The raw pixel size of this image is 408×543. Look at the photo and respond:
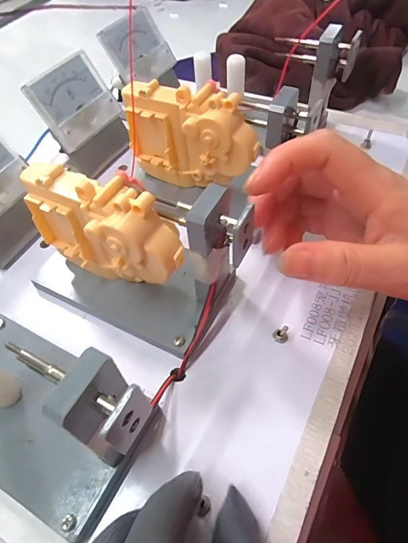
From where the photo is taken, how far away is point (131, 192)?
189 mm

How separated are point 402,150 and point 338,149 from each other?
0.591 ft

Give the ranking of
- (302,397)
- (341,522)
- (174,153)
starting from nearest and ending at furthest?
1. (302,397)
2. (174,153)
3. (341,522)

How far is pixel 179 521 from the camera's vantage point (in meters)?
0.140

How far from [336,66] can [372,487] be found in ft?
1.725

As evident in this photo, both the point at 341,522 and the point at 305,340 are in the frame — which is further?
the point at 341,522

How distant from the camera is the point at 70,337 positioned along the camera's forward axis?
23.4cm

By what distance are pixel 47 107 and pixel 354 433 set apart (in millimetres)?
572

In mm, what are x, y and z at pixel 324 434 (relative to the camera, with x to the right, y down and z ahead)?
(60, 82, 193)

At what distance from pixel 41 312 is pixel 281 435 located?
0.165 metres

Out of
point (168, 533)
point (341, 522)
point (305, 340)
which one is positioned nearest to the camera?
point (168, 533)

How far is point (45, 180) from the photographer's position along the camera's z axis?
201mm

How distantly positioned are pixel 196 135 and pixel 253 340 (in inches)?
5.28

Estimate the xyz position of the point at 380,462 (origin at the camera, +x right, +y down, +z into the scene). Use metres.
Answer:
(0.247, 0.269, 0.541)

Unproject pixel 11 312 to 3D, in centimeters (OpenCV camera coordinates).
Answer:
(-12.8, 2.7, 24.9)

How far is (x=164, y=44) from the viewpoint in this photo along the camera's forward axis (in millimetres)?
364

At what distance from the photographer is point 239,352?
8.63 inches

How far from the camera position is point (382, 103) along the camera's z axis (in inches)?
19.25

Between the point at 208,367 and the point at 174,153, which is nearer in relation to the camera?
the point at 208,367

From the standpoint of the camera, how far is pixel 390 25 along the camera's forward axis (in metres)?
0.546

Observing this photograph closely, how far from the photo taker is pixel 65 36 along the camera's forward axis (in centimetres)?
69.9

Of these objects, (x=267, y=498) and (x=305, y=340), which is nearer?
(x=267, y=498)

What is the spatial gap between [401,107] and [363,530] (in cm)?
51.8
